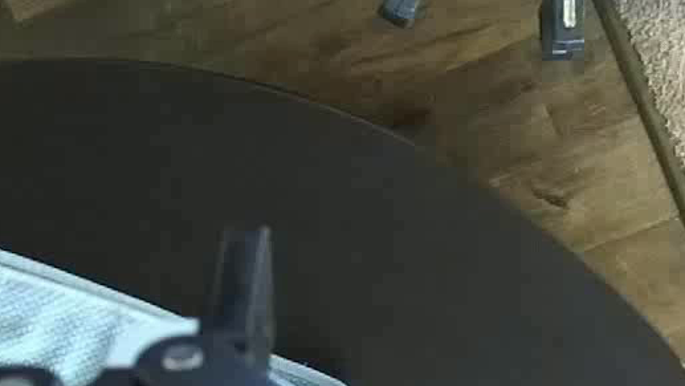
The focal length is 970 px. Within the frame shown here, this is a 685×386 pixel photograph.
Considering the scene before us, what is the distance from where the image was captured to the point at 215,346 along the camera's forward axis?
0.12 meters

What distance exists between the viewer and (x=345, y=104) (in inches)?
54.86

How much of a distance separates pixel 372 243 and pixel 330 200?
0.123 ft

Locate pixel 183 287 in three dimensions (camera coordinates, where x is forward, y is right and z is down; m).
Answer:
(0.629, -0.102, 0.061)

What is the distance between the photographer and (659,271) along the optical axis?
136.2cm

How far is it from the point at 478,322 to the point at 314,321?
4.08 inches

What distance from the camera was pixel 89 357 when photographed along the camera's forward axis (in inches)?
25.13

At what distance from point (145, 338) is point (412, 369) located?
174 mm

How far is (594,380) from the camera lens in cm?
60.0

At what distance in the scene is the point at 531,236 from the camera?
594mm

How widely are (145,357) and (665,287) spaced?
1341 millimetres

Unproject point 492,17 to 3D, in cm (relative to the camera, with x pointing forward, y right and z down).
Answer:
(134.4, 20.8, -24.3)

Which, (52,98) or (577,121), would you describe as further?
(577,121)

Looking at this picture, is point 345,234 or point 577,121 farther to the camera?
point 577,121

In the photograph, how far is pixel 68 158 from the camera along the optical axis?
0.63 meters

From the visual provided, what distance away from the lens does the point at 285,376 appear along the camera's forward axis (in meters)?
0.62

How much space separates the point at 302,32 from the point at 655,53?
486 millimetres

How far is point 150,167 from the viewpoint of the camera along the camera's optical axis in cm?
62.1

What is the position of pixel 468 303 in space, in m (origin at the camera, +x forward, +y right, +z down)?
(0.605, 0.078, 0.068)

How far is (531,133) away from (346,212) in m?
0.80
